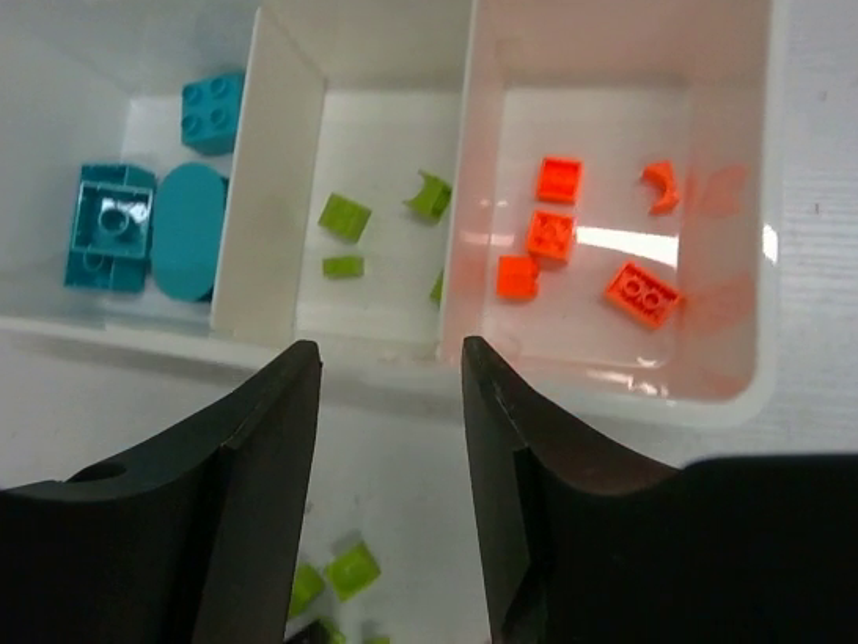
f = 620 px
Suppose someone mistakenly exchanged the positions of the green lego near (343, 215) and the small orange lego near (550, 234). Would the green lego near (343, 215) end up on the left or right of the small orange lego near (550, 234) from this camera's view?
Right.
Would a coin placed midway between the green lego near (343, 215) and the small orange lego near (550, 234) be on the left of the small orange lego near (550, 234) in the photo?
Yes.
